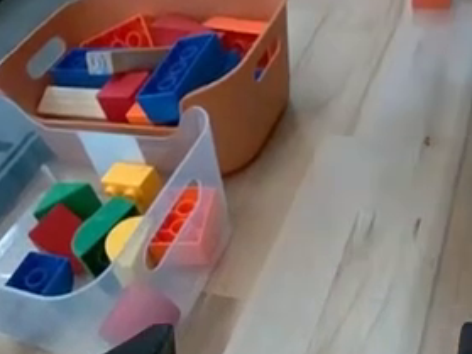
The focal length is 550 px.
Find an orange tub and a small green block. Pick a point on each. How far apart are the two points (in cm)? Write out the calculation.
Orange tub: pixel (244, 100), depth ≈ 35.2 cm
Small green block: pixel (119, 209), depth ≈ 33.7 cm
Difference in the image plane ≈ 10.4 cm
Depth difference = 35.2 − 33.7 = 1.5 cm
Total distance = √(difference in the image plane² + depth difference²) = √(10.4² + 1.5²) = 10.5 cm
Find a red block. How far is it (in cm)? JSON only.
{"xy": [115, 97], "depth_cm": 36.5}
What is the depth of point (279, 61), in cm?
39.0
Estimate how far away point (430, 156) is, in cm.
35.9
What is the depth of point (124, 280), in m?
0.260
